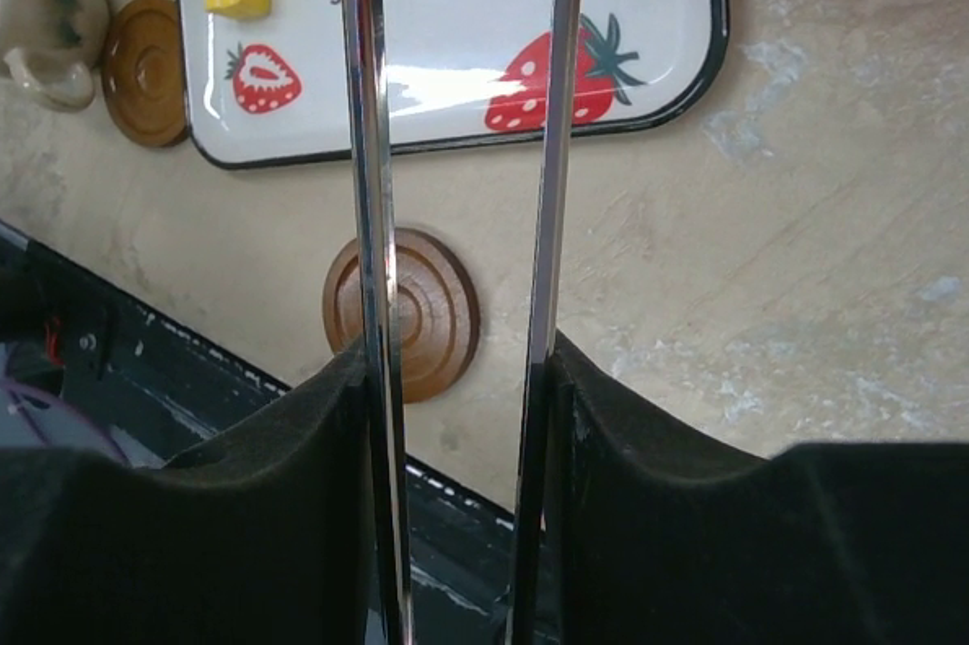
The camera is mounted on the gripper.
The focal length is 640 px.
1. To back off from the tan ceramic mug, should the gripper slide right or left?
Right.
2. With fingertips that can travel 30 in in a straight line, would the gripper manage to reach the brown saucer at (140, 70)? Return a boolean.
True
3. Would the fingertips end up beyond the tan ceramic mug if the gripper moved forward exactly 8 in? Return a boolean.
False
